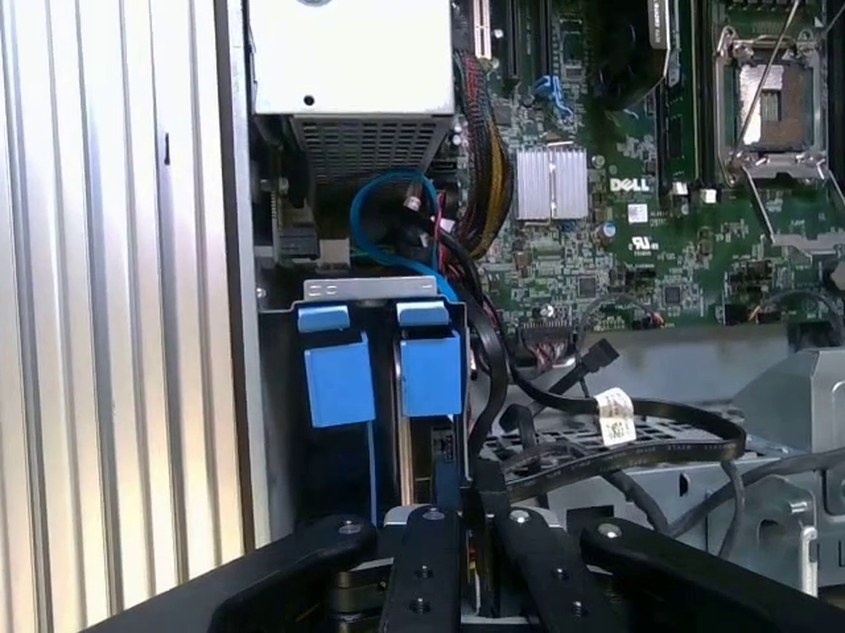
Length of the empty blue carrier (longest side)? 40 mm
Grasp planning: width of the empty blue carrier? 21 mm
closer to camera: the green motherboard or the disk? The disk
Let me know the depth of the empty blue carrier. 172 mm
